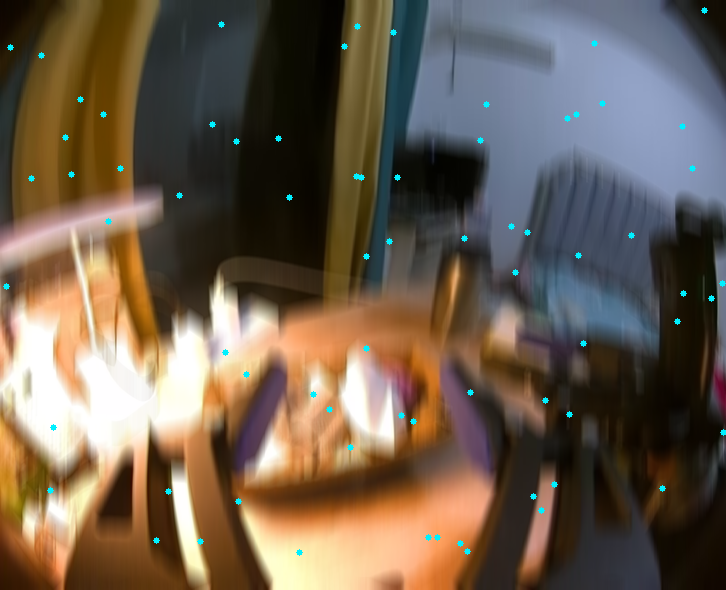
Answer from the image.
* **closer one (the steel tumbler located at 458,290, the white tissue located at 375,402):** The white tissue.
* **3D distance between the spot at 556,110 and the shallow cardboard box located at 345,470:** 2.348 m.
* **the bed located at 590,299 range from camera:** 1.290 m.
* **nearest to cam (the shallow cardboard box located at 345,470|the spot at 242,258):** The shallow cardboard box located at 345,470.
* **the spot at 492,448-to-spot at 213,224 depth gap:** 0.663 m.
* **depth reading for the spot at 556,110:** 1.304 m.
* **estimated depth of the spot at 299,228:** 1.029 m.
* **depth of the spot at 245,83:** 0.653 m.
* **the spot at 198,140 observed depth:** 0.594 m.
